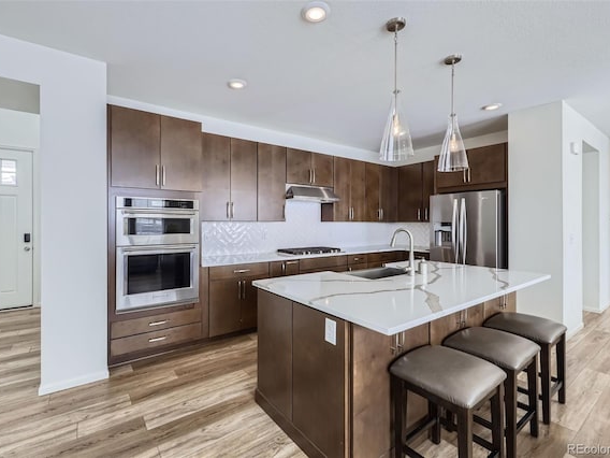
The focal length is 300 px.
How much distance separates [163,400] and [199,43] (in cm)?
259

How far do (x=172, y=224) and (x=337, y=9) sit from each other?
2198 mm

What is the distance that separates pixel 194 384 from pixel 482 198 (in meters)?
3.67

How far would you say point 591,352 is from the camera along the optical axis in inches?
123

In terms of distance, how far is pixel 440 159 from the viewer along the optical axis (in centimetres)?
248

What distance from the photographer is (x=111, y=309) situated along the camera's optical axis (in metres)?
2.58

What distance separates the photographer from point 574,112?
3587mm

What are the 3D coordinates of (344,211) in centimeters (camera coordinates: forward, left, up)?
(470, -59, 27)

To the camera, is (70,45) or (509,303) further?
(509,303)

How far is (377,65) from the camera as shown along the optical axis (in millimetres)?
2475

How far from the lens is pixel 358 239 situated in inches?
214

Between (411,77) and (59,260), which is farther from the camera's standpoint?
(411,77)

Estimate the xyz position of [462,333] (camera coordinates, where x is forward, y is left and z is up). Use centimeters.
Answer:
(195, -98, -66)

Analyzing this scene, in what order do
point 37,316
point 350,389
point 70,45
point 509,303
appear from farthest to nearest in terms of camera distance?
point 37,316 > point 509,303 > point 70,45 > point 350,389

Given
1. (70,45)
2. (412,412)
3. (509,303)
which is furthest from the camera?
(509,303)

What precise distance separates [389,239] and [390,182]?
1210 millimetres

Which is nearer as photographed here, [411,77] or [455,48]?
[455,48]

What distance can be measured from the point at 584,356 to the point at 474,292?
7.50 ft

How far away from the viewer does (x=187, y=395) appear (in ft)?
7.42

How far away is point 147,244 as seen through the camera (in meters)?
2.72

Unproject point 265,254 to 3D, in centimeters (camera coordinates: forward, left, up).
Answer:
(409, 54, -34)

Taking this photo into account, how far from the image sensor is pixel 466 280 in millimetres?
2151

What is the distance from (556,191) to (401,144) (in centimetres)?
237
